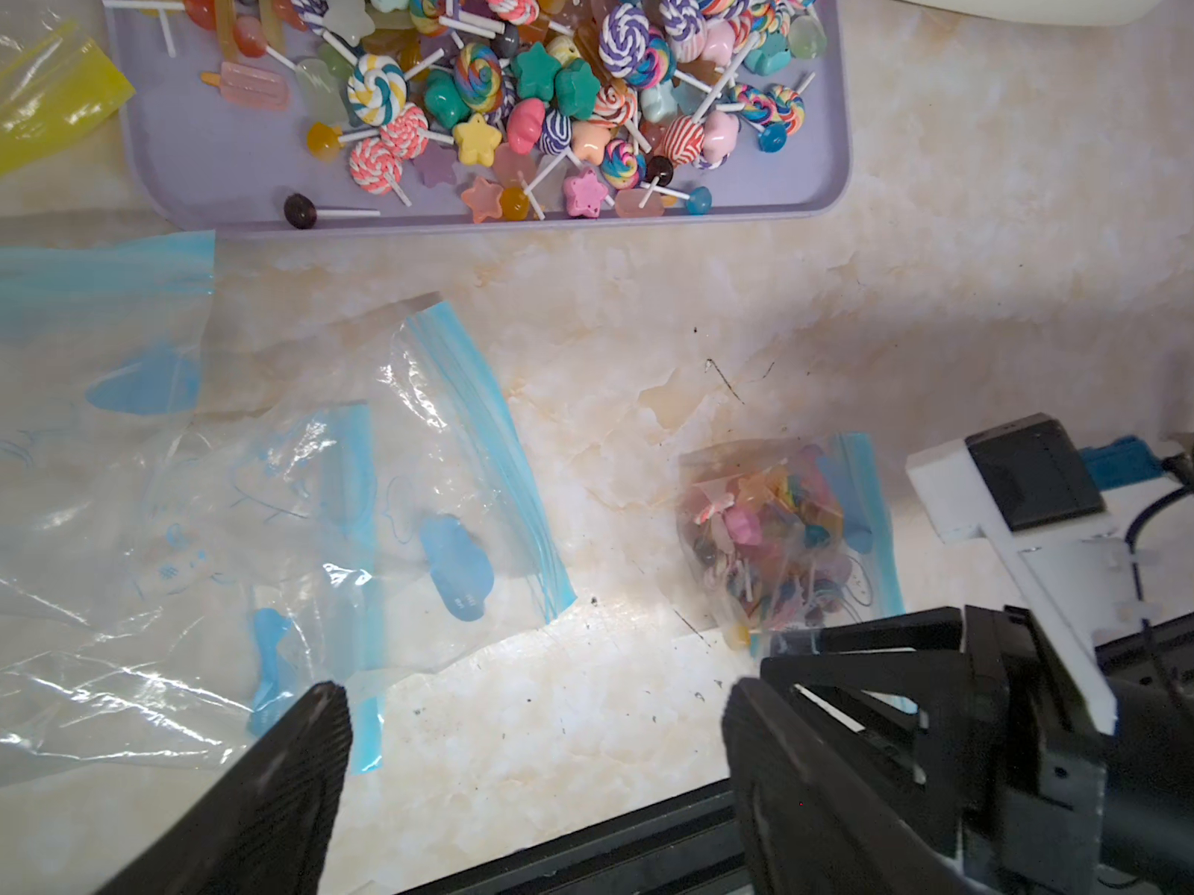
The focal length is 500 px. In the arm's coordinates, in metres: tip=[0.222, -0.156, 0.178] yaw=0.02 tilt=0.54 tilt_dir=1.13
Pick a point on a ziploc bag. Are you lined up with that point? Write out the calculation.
Ziploc bag: at (785, 523)
Where the gripper would land: (443, 543)
Gap right in the image ≈ 0.204 m
Gap up in the image ≈ 0.000 m
Image right, in the arm's axes = (cos(yaw), sin(yaw)) = (cos(0.02), sin(0.02)) = (1.000, 0.020)
Image up, in the arm's axes = (-sin(yaw), cos(yaw)) = (-0.020, 1.000)
Move = gap right * image right + gap up * image up = 0.204 * (1.000, 0.020) + 0.000 * (-0.020, 1.000) = (0.204, 0.004) m
Goal = tip + move = (0.222, -0.156) + (0.204, 0.004) = (0.426, -0.152) m
Distance to move = sqrt(0.204^2 + 0.004^2) = 0.204 m
Lined up (within 0.02 m)? 0.204 >= 0.02, so no
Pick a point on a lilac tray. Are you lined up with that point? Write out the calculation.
Lilac tray: at (222, 159)
Where the gripper would land: (443, 543)
Gap right in the image ≈ -0.099 m
Gap up in the image ≈ 0.168 m
Image right, in the arm's axes = (cos(yaw), sin(yaw)) = (cos(0.02), sin(0.02)) = (1.000, 0.020)
Image up, in the arm's axes = (-sin(yaw), cos(yaw)) = (-0.020, 1.000)
Move = gap right * image right + gap up * image up = -0.099 * (1.000, 0.020) + 0.168 * (-0.020, 1.000) = (-0.102, 0.166) m
Goal = tip + move = (0.222, -0.156) + (-0.102, 0.166) = (0.120, 0.010) m
Distance to move = sqrt((-0.102)^2 + 0.166^2) = 0.195 m
Lined up (within 0.02 m)? 0.195 >= 0.02, so no
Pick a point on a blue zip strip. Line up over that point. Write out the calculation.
Blue zip strip: at (436, 327)
Where the gripper would land: (443, 543)
Gap right in the image ≈ -0.003 m
Gap up in the image ≈ 0.102 m
Image right, in the arm's axes = (cos(yaw), sin(yaw)) = (cos(0.02), sin(0.02)) = (1.000, 0.020)
Image up, in the arm's axes = (-sin(yaw), cos(yaw)) = (-0.020, 1.000)
Move = gap right * image right + gap up * image up = -0.003 * (1.000, 0.020) + 0.102 * (-0.020, 1.000) = (-0.005, 0.102) m
Goal = tip + move = (0.222, -0.156) + (-0.005, 0.102) = (0.217, -0.054) m
Distance to move = sqrt((-0.005)^2 + 0.102^2) = 0.102 m
Already lined up (within 0.02 m)? 0.102 >= 0.02, so no
